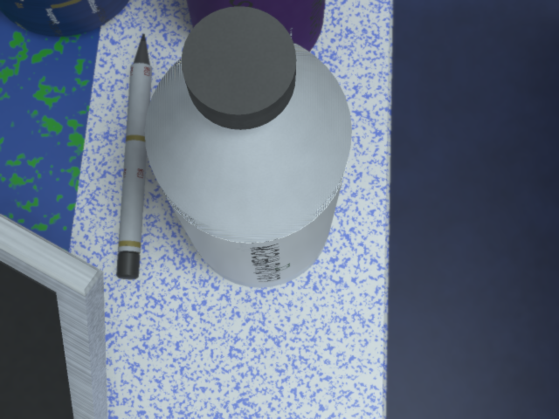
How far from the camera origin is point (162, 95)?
0.285 metres

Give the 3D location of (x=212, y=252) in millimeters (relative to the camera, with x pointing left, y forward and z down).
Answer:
(26, 352, 17)

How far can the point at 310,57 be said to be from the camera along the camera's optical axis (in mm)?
293

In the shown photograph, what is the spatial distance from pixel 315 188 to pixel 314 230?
0.170 ft

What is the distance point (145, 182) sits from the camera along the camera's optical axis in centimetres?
43.6

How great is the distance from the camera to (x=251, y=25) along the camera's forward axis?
9.33 inches

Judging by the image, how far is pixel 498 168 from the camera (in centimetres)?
128.3

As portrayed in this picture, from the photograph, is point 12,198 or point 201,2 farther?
point 12,198

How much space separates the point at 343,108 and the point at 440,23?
42.86 inches

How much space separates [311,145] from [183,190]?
43 mm

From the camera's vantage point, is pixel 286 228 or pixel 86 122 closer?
pixel 286 228

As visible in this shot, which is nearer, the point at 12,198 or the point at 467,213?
the point at 12,198

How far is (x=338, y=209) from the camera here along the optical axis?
433mm

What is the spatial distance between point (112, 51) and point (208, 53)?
0.749 ft

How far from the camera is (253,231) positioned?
28.8 cm

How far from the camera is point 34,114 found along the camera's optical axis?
0.443 m

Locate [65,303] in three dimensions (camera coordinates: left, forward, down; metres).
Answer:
(0.055, 0.233, 0.024)
